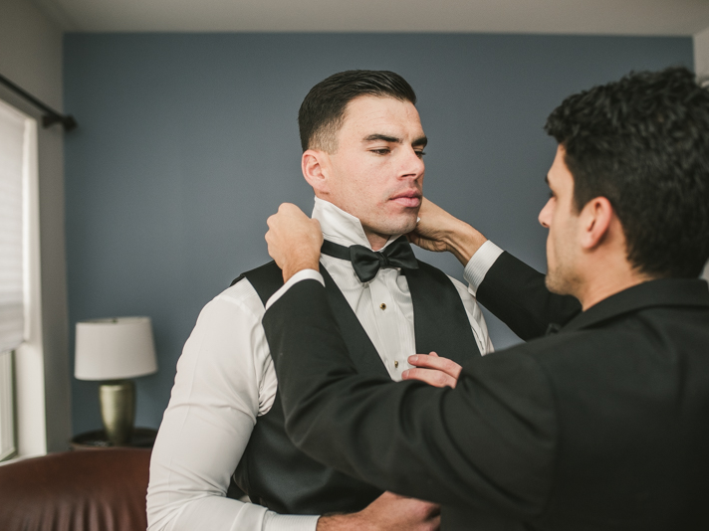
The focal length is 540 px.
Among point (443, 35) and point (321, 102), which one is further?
point (443, 35)

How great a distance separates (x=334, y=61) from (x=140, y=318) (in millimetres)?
2150

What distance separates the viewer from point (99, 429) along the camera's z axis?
3.64 meters

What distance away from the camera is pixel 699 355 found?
0.71m

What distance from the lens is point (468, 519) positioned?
0.86 m

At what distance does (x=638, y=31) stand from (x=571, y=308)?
341cm

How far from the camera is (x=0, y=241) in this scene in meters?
2.83

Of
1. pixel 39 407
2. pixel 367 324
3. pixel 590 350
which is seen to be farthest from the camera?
pixel 39 407

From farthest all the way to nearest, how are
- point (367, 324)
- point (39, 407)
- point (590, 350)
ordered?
point (39, 407) > point (367, 324) > point (590, 350)

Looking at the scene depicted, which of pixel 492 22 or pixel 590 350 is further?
pixel 492 22

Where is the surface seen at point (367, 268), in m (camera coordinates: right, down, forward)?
(0.03, 0.01, 1.20)

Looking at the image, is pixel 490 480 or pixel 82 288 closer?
pixel 490 480

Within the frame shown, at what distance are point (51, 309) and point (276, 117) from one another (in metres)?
1.88

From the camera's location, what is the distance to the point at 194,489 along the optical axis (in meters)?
1.01

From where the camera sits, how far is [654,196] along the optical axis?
0.75m

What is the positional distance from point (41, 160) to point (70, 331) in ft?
3.66

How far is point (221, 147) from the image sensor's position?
365 centimetres

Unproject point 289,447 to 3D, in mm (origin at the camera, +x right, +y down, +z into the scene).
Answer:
(-128, 360, 1062)

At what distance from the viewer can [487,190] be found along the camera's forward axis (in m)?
3.76

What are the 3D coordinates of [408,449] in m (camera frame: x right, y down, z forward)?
(0.07, 0.25, 0.73)

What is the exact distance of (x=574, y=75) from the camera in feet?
12.5

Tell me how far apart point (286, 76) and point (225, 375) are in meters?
3.04

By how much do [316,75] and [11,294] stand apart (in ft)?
7.51
